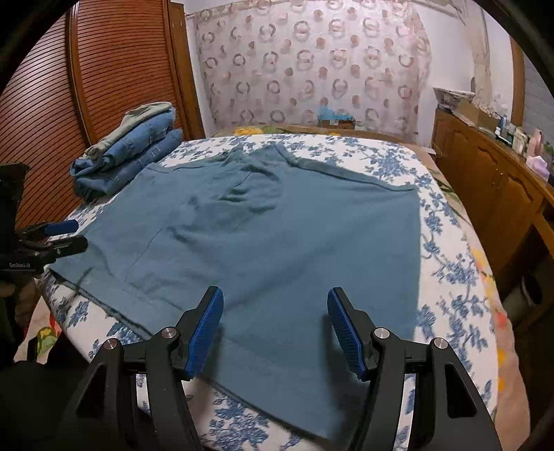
- Please report the distance between the lens and the point at (x=167, y=188).
- Depth: 0.306 m.
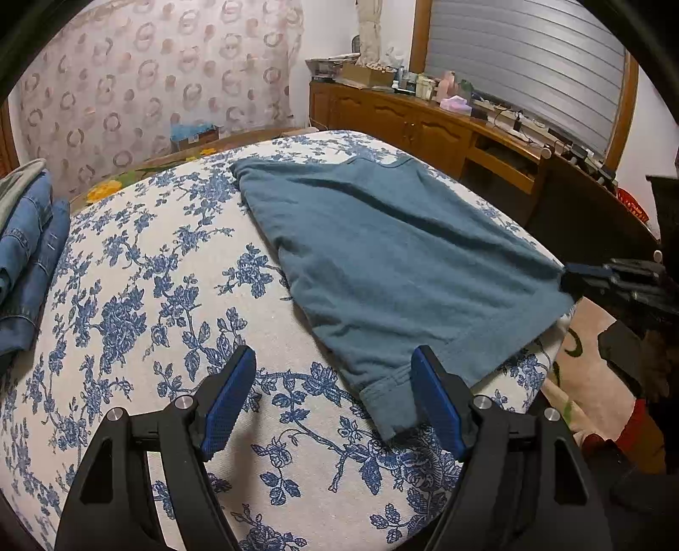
- Please report the distance between the lens and the point at (x=335, y=181).
- Depth: 0.244 m.
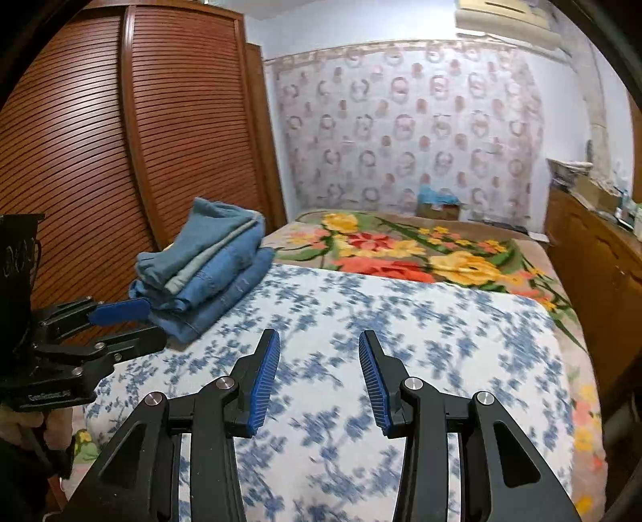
- Please report the distance between the lens and the point at (x=330, y=419).
- Depth: 0.235 m.
